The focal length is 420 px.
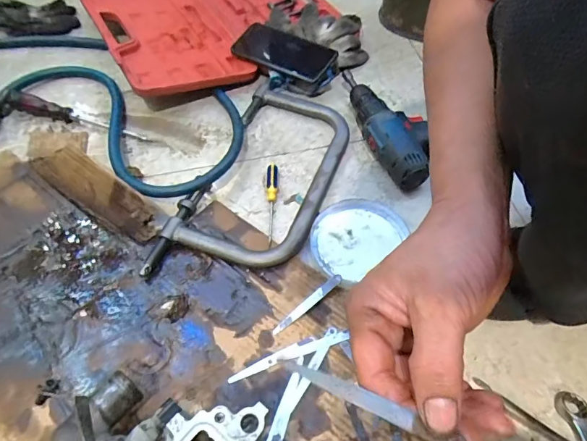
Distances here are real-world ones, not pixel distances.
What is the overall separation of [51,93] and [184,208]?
0.316 meters

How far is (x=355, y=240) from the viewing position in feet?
1.712

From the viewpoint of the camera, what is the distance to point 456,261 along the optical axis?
0.685 feet

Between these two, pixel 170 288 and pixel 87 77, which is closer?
pixel 170 288

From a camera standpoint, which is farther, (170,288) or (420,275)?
(170,288)

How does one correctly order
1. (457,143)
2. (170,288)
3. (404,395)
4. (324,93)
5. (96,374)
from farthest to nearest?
(324,93) > (170,288) > (96,374) > (457,143) > (404,395)

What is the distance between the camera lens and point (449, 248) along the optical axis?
0.698 feet

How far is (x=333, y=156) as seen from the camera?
1.891ft

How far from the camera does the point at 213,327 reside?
1.506 feet

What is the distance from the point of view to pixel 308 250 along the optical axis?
1.692 feet

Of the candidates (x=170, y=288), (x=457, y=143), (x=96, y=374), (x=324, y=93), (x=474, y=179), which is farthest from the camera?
(x=324, y=93)

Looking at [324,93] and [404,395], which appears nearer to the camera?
[404,395]

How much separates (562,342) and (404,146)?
29.4 centimetres

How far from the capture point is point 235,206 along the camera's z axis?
0.557 m

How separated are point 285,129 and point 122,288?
0.324m

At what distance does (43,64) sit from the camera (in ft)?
2.347

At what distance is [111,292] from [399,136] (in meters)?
0.410

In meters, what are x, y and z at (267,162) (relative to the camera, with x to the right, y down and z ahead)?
(-0.036, -0.082, 0.601)

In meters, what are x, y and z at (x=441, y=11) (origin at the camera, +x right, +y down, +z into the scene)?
(0.118, -0.166, 0.336)

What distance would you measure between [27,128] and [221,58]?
1.013 feet

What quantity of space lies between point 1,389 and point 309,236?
1.181ft

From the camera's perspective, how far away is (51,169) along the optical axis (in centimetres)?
55.4

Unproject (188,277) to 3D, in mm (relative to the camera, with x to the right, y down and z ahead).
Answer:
(-122, 67, 495)
